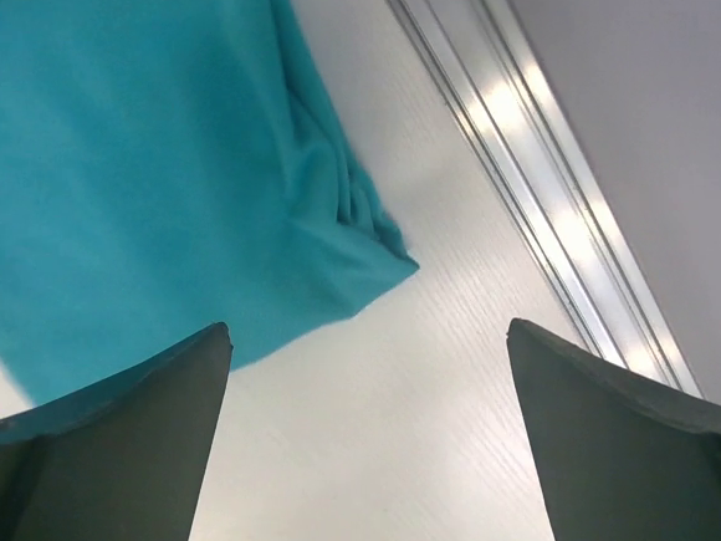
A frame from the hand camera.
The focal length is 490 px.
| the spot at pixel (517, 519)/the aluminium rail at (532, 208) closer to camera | the aluminium rail at (532, 208) |
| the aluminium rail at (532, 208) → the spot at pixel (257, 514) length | 27 cm |
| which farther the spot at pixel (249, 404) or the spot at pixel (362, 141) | the spot at pixel (249, 404) |
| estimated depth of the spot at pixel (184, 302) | 27 cm |
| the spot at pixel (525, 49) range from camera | 24 cm |
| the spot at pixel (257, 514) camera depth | 33 cm |
